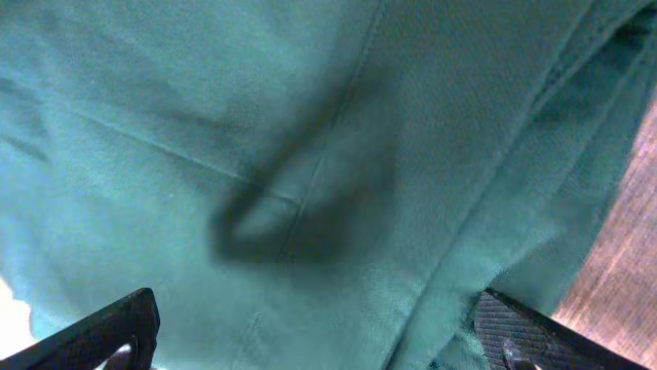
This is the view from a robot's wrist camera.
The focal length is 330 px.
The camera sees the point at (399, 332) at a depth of 105mm.
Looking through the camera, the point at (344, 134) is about 96mm away.
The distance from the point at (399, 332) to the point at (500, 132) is 67mm.
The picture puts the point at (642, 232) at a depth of 90mm.
